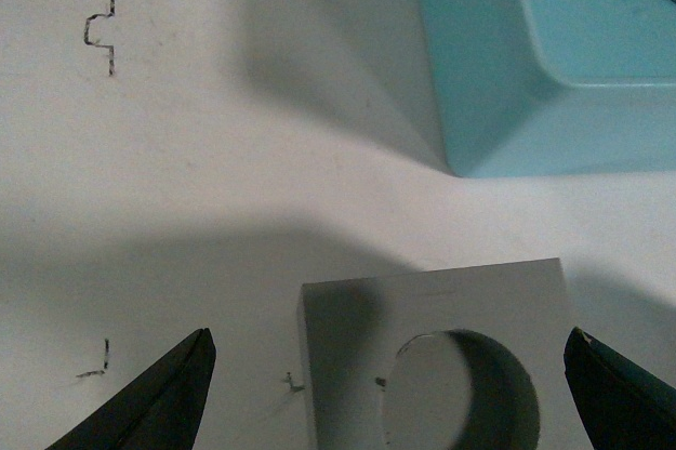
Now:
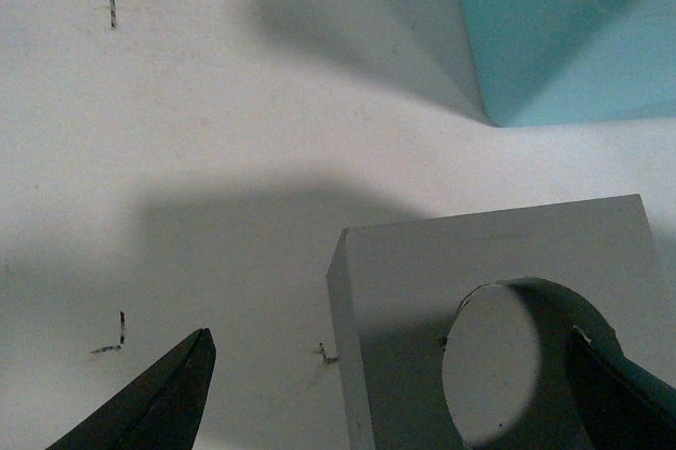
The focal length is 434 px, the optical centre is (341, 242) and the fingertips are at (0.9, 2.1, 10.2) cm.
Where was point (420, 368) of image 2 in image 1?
[362, 406]
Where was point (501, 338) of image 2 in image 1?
[438, 378]
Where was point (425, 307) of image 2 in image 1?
[369, 354]
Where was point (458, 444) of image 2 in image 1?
out of view
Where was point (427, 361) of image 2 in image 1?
[369, 400]
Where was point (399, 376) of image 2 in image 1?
[344, 413]
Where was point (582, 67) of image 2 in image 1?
[524, 138]
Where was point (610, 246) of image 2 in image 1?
[533, 304]
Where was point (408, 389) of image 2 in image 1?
[351, 424]
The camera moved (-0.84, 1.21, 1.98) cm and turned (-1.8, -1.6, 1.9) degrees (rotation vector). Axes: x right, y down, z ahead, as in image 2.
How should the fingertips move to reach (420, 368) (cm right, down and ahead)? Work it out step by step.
Same point in image 1: (362, 406)
Lens distortion: small
With the camera's turn undone = (362, 406) rotated by (1.8, 1.6, -1.9) degrees = (379, 390)
Disparity in x = 379 - 420 = -41 px
Pixels from centre = 379 - 341 = 38 px
Depth = (focal length · move right - pixels from centre · move ahead) / disparity = (434 · (-0.84) - 38 · 1.98) / (-41) = (-364.56 - 75.24) / (-41) = -439.8 / (-41) = 10.7 cm
Right of the camera = (x - centre x) · depth / focal length = (420 - 341) · 10.7 / 434 = 1.9 cm
Down from the camera = (y - centre y) · depth / focal length = (368 - 242) · 10.7 / 434 = 3.1 cm
From the fingertips = (right, down, depth) - fingertips = (1.9, 3.1, 10.7) - (0.9, 2.1, 10.2) = (1.0, 1.0, 0.5) cm
Is that point where the fingertips would close? maybe
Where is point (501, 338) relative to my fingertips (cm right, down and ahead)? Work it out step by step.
Same point in image 1: (438, 378)
Lens distortion: small
With the camera's turn undone = (438, 378) rotated by (1.8, 1.6, -1.9) degrees = (454, 361)
Disparity in x = 454 - 501 = -47 px
Pixels from centre = 454 - 341 = 113 px
Depth = (focal length · move right - pixels from centre · move ahead) / disparity = (434 · (-0.84) - 113 · 1.98) / (-47) = (-364.56 - 223.74) / (-47) = -588.3 / (-47) = 12.5 cm
Right of the camera = (x - centre x) · depth / focal length = (501 - 341) · 12.5 / 434 = 4.6 cm
Down from the camera = (y - centre y) · depth / focal length = (338 - 242) · 12.5 / 434 = 2.8 cm
From the fingertips = (right, down, depth) - fingertips = (4.6, 2.8, 12.5) - (0.9, 2.1, 10.2) = (3.7, 0.7, 2.3) cm
Is that point where the fingertips would close? no
